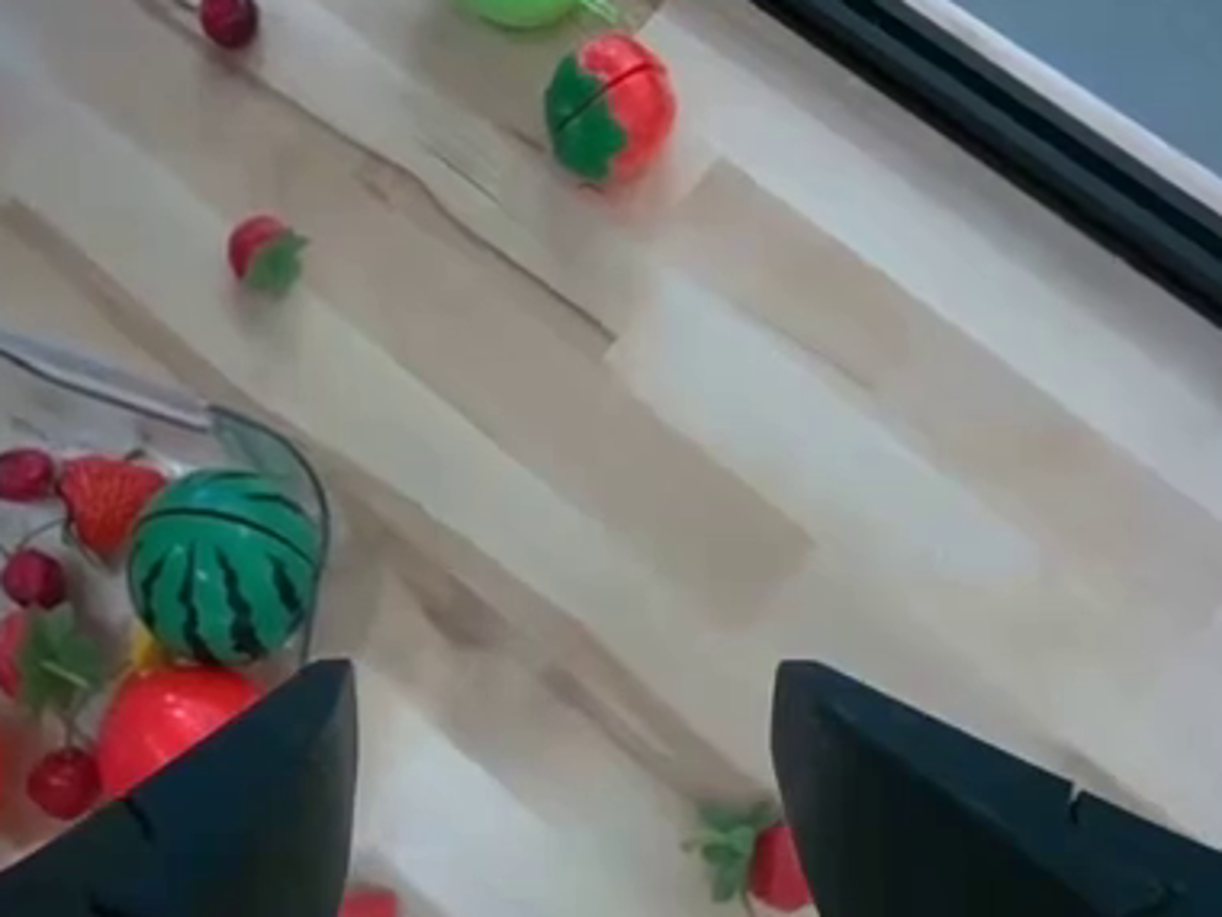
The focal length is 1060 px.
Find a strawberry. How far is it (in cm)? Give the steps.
Location: (107, 487)
Edge pixels: (75, 533), (124, 458)
Size in the image = sqrt((124 - 75)^2 + (533 - 458)^2) = 90 px
Actual size ≈ 3.0 cm
Depth = focal length * actual size / size in the image = 1060 * 3.0 / 90 = 35.3 cm
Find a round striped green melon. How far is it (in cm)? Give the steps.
Location: (223, 551)
Edge pixels: (223, 471), (223, 664)
Size in the image = 664 - 471 = 193 px
Actual size ≈ 5.9 cm
Depth = focal length * actual size / size in the image = 1060 * 5.9 / 193 = 32.4 cm
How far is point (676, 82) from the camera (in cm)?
38.0
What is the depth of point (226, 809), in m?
0.072
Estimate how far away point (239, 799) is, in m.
0.073
